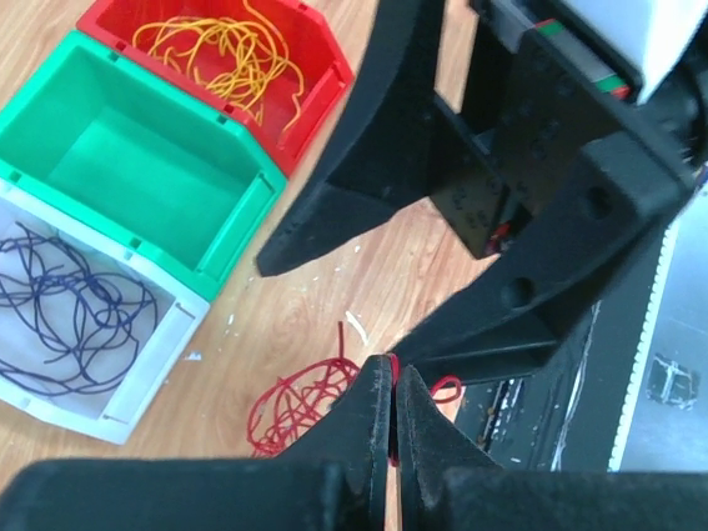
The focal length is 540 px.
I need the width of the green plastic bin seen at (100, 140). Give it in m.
About 0.119 meters.
